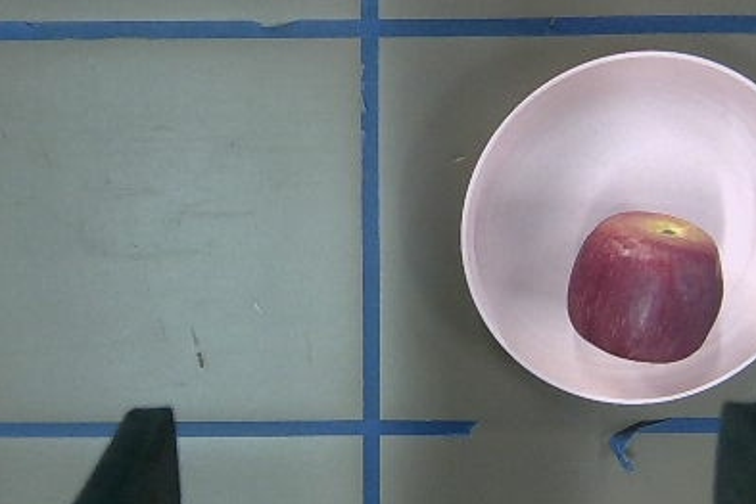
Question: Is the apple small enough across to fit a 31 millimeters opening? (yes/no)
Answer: No

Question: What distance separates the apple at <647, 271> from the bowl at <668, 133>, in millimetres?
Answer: 98 millimeters

